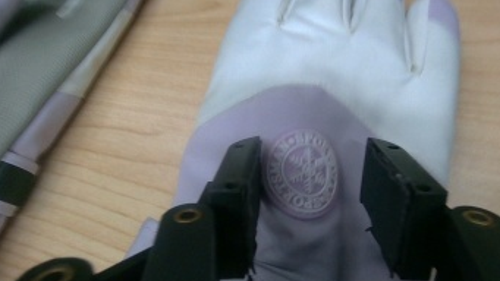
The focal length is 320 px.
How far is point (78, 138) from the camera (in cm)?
16.8
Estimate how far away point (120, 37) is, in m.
0.197
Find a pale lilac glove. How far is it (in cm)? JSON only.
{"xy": [337, 63], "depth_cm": 13.7}
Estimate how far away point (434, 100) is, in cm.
12.9
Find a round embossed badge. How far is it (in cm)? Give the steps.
Location: (305, 171)
Endpoints: (301, 130), (301, 217)
Span in pixels = 217 - 130 = 87 px
Actual span ~ 2.9 cm
Depth = focal length * actual span / span in pixels = 320 * 2.9 / 87 = 10.7 cm
